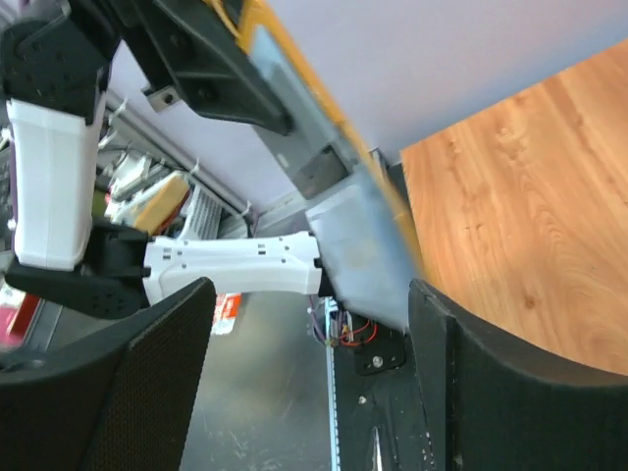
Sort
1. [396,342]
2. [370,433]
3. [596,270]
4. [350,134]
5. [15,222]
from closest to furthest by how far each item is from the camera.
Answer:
[350,134] → [15,222] → [596,270] → [370,433] → [396,342]

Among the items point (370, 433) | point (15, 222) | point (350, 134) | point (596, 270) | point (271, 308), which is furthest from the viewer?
point (271, 308)

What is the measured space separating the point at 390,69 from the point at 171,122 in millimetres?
374

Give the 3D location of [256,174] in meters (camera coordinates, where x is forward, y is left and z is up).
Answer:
(0.817, 0.110, 0.118)

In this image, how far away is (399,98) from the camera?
0.70m

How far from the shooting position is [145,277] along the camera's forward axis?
0.45m

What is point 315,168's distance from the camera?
187 mm

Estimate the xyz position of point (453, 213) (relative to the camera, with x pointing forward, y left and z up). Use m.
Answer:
(0.602, -0.202, 0.032)

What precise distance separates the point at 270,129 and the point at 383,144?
598 millimetres

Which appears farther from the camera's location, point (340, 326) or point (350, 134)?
point (340, 326)

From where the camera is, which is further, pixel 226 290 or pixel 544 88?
pixel 544 88

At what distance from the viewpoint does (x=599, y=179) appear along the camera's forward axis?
1.637ft

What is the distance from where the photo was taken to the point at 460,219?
590mm

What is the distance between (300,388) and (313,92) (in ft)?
1.70

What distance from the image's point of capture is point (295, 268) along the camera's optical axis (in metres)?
0.48

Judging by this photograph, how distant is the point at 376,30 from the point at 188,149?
0.38 meters

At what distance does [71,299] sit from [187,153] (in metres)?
0.41

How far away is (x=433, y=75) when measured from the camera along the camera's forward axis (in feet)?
2.17

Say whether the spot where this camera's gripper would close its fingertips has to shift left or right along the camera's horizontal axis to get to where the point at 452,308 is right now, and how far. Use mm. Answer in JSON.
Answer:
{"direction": "right", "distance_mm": 37}

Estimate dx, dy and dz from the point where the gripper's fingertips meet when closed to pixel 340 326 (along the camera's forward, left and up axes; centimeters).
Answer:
(46.3, -3.9, -11.3)

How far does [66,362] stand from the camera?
0.249 ft

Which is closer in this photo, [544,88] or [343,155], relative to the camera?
[343,155]

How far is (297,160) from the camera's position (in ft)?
0.65

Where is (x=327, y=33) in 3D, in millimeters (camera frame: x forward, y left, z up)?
(614, -20, 295)

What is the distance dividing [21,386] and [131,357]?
31 mm

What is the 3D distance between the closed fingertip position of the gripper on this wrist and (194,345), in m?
0.04

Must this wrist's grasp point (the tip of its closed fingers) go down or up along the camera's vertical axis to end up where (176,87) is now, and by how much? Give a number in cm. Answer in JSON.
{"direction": "up", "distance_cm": 10.0}
